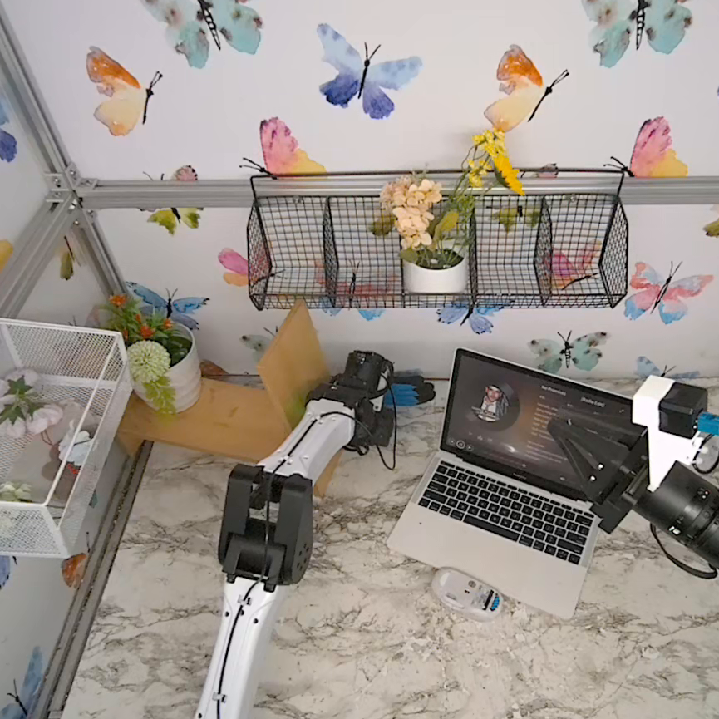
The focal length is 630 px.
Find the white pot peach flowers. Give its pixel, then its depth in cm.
(435, 231), 87.9 cm
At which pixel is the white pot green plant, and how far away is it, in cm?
(164, 363), 95.6 cm
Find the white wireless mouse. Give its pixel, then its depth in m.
(457, 588), 0.922 m
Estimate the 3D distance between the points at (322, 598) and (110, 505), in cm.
44.9
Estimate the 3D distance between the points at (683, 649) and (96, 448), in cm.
82.3
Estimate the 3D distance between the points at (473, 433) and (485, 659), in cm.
36.9
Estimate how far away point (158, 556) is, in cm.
99.2
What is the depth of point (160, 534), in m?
1.017
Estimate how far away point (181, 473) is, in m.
1.095
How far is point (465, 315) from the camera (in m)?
1.154
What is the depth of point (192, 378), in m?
1.030
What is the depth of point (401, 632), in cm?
91.1
